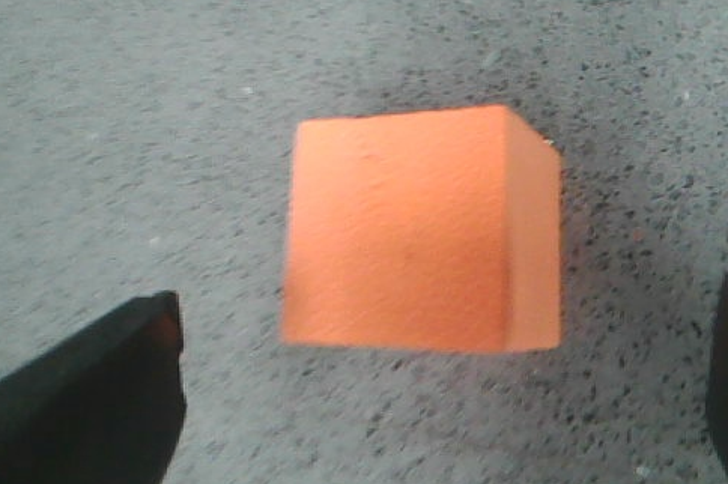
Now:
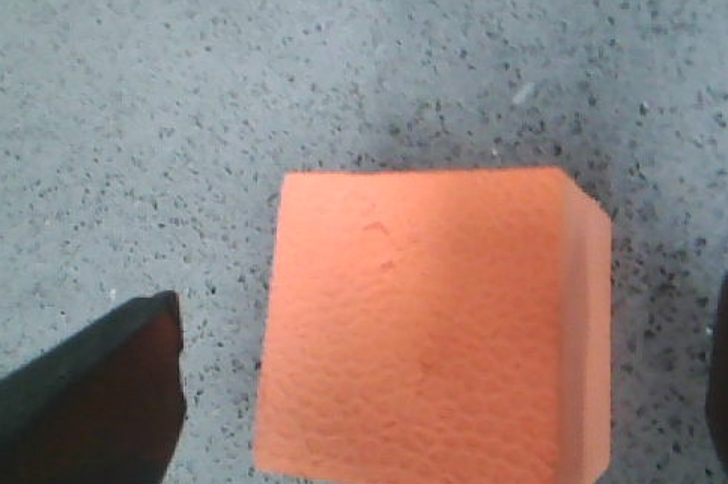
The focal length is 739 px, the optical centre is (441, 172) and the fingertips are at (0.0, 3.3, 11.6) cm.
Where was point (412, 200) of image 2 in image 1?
[397, 136]
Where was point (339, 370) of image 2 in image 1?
[343, 264]
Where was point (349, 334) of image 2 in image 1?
[351, 237]
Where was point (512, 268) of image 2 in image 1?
[470, 181]
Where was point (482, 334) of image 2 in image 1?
[449, 230]
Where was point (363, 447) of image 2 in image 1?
[363, 317]
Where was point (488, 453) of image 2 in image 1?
[452, 313]
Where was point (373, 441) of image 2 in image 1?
[370, 312]
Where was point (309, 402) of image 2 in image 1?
[321, 289]
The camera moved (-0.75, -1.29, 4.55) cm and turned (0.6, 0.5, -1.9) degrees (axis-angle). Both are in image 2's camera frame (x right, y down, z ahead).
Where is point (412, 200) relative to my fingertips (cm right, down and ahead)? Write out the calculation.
In image 1: (397, 136)
Lens distortion: small
With the camera's turn undone = (397, 136) rotated by (-0.6, -0.5, 1.9) degrees = (392, 142)
Shift in y = 142 - 200 = -58 px
Pixels from centre = 142 - 172 = -30 px
Depth = (focal length * move down - pixels from centre * move ahead) / shift = (739 * (-1.29) - (-30) * 4.55) / (-58) = (-953.31 - (-136.5)) / (-58) = -816.81 / (-58) = 14.1 cm
Right of the camera = (x - centre x) * depth / focal length = (412 - 441) * 14.1 / 739 = -0.6 cm
Down from the camera = (y - centre y) * depth / focal length = (200 - 172) * 14.1 / 739 = 0.5 cm
From the fingertips = (right, down, depth) - fingertips = (-0.6, 0.5, 14.1) - (0.0, 3.3, 11.6) = (-0.6, -2.8, 2.5) cm
Between the fingers? no
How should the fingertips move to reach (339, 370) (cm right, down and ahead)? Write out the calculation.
In image 1: (343, 264)
Lens distortion: small
With the camera's turn undone = (343, 264) rotated by (-0.6, -0.5, 1.9) degrees = (333, 269)
Shift in y = 269 - 370 = -101 px
Pixels from centre = 269 - 172 = 97 px
Depth = (focal length * move down - pixels from centre * move ahead) / shift = (739 * (-1.29) - 97 * 4.55) / (-101) = (-953.31 - 441.35) / (-101) = -1394.66 / (-101) = 13.8 cm
Right of the camera = (x - centre x) * depth / focal length = (339 - 441) * 13.8 / 739 = -1.9 cm
Down from the camera = (y - centre y) * depth / focal length = (370 - 172) * 13.8 / 739 = 3.7 cm
From the fingertips = (right, down, depth) - fingertips = (-1.9, 3.7, 13.8) - (0.0, 3.3, 11.6) = (-1.9, 0.4, 2.2) cm
Between the fingers? no
